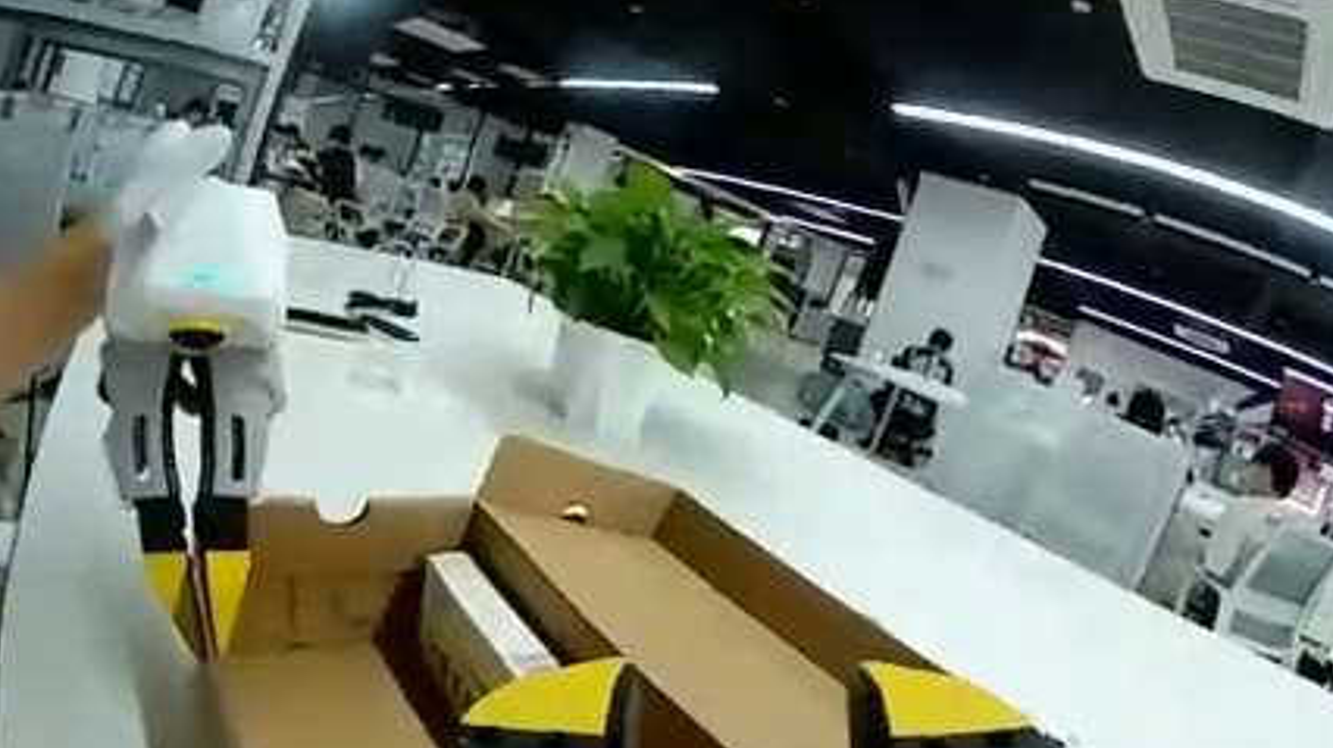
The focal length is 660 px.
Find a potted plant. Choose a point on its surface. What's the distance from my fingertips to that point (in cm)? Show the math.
Where the fingertips would meet: at (776, 643), depth: about 12.8 cm
Potted plant: at (655, 286), depth: about 77.0 cm
Forward = object depth - fingertip depth = 77.0 - 12.8 = 64.2 cm
Right of the fingertips: about -8.9 cm
Down from the fingertips: about -15.9 cm
Total distance = sqrt(forward^2 + right^2 + down^2) = sqrt(64.2^2 + (-8.9)^2 + (-15.9)^2) = 66.7 cm
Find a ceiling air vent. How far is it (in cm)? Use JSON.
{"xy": [1231, 35], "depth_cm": 163.8}
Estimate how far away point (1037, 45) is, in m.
2.641
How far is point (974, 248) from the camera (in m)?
4.902
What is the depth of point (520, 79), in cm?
476.4
